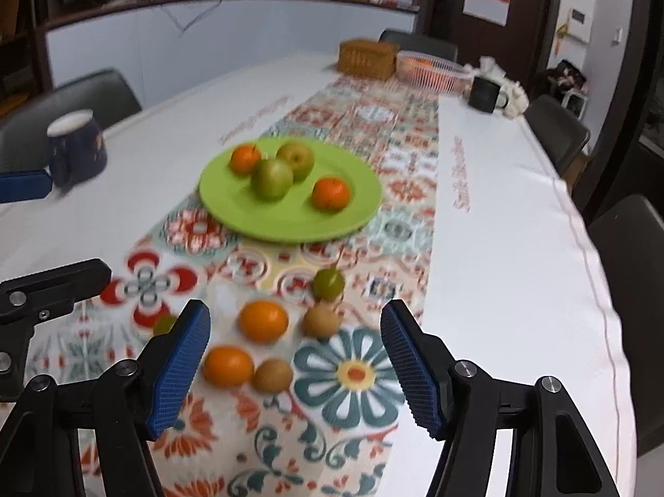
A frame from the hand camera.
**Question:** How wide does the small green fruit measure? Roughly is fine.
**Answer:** ~3 cm

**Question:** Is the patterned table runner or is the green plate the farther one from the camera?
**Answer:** the green plate

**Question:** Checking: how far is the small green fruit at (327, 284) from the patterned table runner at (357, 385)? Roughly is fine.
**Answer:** ~9 cm

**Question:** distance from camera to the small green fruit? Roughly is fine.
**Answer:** ~26 cm

